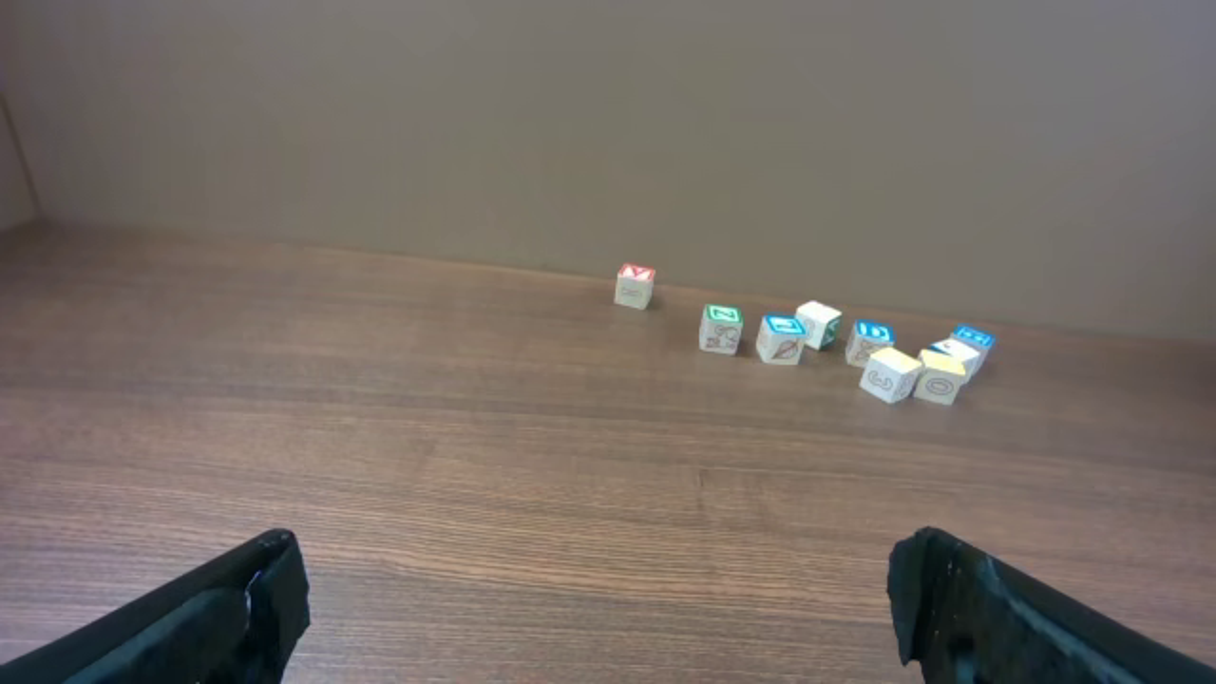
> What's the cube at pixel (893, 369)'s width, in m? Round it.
~0.04 m
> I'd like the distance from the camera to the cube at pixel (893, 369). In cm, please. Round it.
~47 cm
